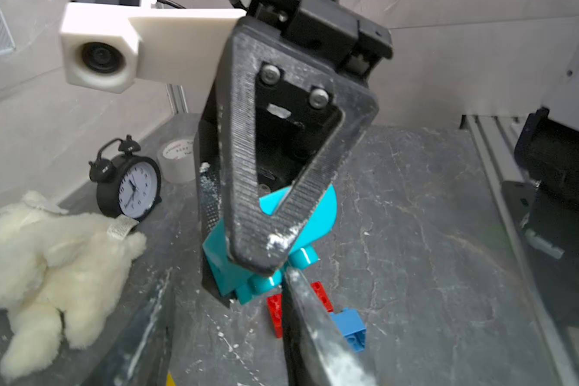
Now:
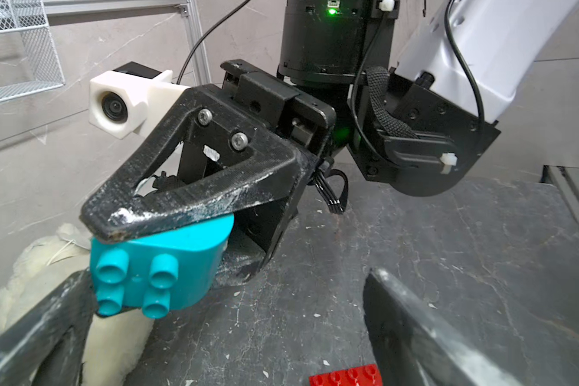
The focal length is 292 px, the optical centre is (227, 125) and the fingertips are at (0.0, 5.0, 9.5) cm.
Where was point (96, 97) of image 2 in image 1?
[74, 51]
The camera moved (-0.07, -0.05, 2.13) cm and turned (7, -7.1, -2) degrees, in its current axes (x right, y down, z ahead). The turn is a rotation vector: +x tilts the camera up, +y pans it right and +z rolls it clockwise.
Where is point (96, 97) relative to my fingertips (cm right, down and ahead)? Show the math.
Match in image 1: (74, 51)
Lens distortion: small, but non-square pixels can throw off triangulation
Depth by eye: about 18.0 cm
Right of the camera = (x - centre x) * depth / focal length = (96 - 227) * 18.0 / 292 = -8.1 cm
Down from the camera = (y - centre y) * depth / focal length = (97 - 125) * 18.0 / 292 = -1.7 cm
Offset = (right, down, depth) - fingertips = (-8.1, -1.7, 18.0) - (0.0, 5.0, 9.5) = (-8.1, -6.7, 8.5) cm
Would closing now pinch that exact spot? no
